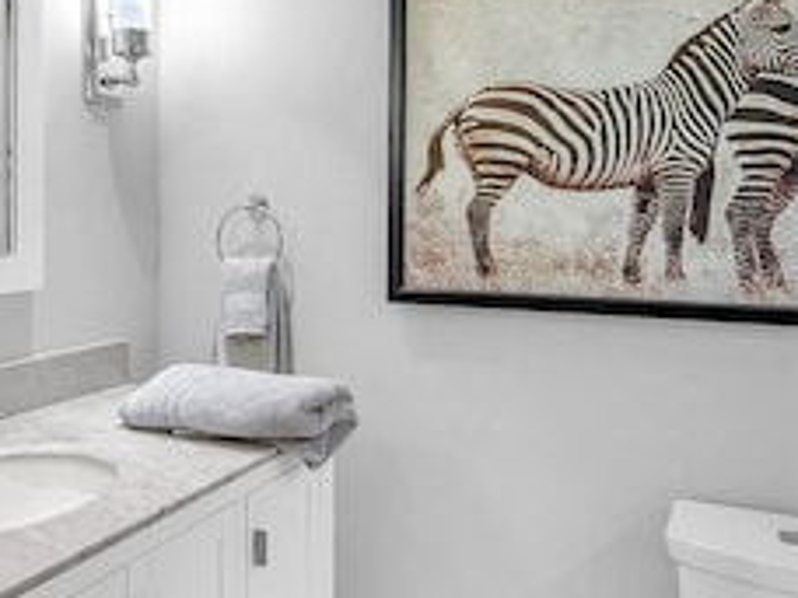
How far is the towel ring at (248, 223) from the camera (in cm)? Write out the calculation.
Edges: (212, 237), (283, 236)
True size ≈ 16.1 cm
Apparent size = √((283 − 212)² + (237 − 236)²) = 71 px
Focal length ≈ 960 px
Depth = focal length × true size ÷ apparent size = 960 × 16.1 ÷ 71 = 217.7 cm
